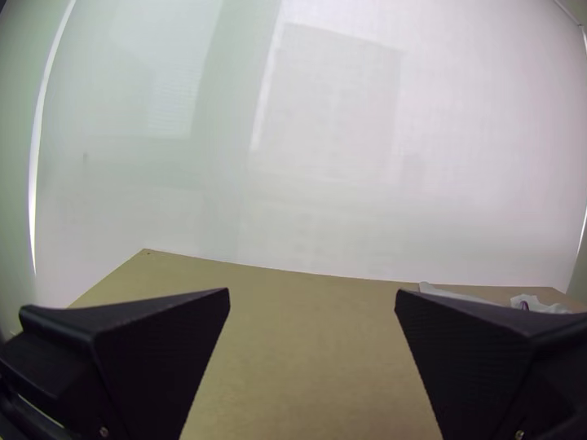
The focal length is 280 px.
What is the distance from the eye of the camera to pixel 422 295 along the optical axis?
0.09 metres

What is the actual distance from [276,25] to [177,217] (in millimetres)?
457

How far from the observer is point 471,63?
0.53 m

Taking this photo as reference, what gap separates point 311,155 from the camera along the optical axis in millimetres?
553

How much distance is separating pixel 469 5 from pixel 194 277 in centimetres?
96.7

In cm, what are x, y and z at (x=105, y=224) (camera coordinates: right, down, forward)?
(-43.1, 0.9, 54.1)

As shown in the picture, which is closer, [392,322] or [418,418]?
[418,418]

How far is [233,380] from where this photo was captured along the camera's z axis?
24.8 cm

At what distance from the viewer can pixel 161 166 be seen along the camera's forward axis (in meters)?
0.53

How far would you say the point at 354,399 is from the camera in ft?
0.78

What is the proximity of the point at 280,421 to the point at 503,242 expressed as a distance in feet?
2.43

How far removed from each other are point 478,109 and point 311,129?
0.44 m

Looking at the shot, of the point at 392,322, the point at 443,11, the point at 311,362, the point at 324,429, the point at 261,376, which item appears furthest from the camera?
the point at 443,11

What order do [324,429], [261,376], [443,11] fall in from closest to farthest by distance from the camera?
[324,429] → [261,376] → [443,11]

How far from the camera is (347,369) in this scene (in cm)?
28.8

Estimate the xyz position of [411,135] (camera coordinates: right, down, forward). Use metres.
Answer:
(0.255, -0.187, 0.561)

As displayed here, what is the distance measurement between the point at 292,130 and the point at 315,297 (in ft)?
1.05

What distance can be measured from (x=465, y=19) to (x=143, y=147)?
865mm

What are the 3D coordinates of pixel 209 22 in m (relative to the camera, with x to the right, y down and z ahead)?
(-0.188, -0.425, 0.478)

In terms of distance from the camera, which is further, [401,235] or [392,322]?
[401,235]

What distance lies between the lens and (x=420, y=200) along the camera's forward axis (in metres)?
0.59

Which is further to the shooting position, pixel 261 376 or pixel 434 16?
pixel 434 16

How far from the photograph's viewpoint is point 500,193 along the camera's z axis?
60.3cm
